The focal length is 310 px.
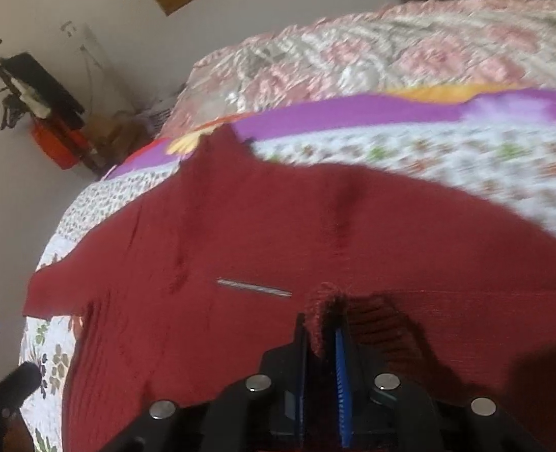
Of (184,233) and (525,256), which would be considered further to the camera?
(184,233)

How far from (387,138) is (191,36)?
2007 mm

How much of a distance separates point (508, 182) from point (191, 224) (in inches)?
11.25

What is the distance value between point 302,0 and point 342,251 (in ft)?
5.413

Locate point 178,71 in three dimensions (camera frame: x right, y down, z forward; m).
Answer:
(-0.744, -1.106, 1.981)

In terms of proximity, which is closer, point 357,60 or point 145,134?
point 357,60

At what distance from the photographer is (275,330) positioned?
0.711ft

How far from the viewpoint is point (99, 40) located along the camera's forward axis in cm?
177.3

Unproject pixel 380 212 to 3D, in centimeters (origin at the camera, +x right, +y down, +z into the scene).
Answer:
(6.7, -0.9, 19.7)

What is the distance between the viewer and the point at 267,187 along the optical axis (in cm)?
26.3

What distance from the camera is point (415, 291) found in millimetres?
163

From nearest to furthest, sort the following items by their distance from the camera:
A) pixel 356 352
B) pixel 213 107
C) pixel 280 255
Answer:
1. pixel 356 352
2. pixel 280 255
3. pixel 213 107

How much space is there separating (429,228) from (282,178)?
0.416ft

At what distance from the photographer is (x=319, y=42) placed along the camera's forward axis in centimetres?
91.6

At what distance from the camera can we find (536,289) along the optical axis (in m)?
0.125

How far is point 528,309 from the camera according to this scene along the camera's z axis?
119mm

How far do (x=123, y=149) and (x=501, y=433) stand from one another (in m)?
2.564

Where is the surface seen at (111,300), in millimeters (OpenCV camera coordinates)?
(-238, 100, 386)

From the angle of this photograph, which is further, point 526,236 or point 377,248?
point 377,248

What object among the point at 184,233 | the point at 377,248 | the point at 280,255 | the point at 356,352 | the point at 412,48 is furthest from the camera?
the point at 412,48

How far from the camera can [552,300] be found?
11.3 centimetres

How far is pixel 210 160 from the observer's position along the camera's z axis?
1.024 feet

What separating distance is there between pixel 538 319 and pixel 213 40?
2.085 metres
